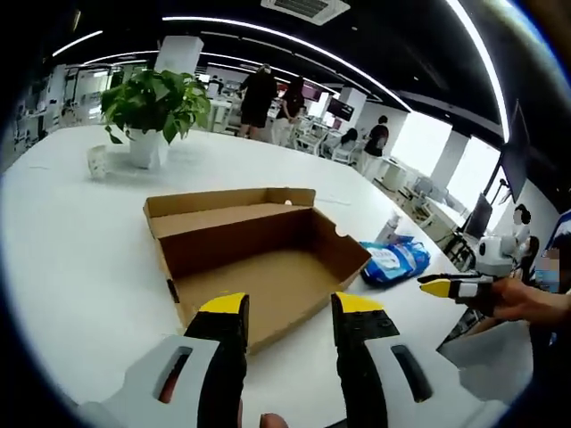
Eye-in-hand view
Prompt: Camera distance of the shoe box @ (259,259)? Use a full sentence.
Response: Along the camera's viewing axis, the shoe box @ (259,259) is 33.0 centimeters out.

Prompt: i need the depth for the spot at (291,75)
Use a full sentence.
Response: Measured from the camera, the spot at (291,75) is 540.0 centimeters away.

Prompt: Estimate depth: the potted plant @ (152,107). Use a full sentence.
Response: The potted plant @ (152,107) appears at a camera distance of 30.6 centimeters.

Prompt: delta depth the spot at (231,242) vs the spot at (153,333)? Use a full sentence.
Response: The offset in depth of the spot at (231,242) relative to the spot at (153,333) is 12.6 centimeters.

